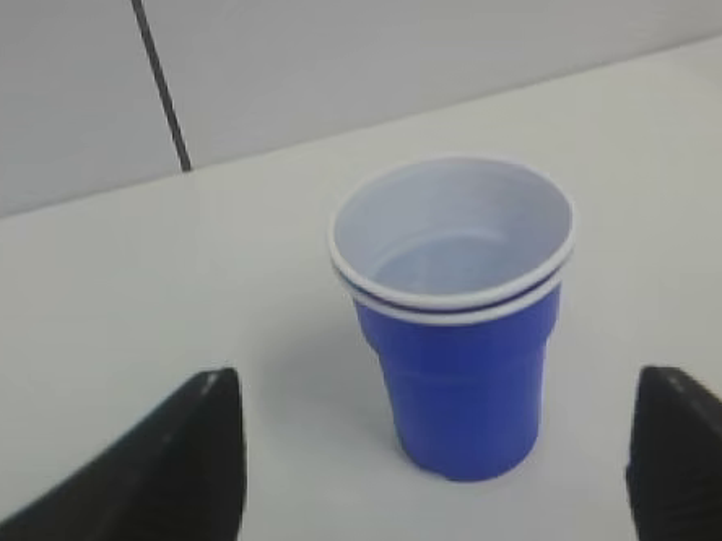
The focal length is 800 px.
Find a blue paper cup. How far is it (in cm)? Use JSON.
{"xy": [449, 249], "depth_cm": 27.0}
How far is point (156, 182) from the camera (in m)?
0.441
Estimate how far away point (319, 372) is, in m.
0.313
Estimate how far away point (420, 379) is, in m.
0.235
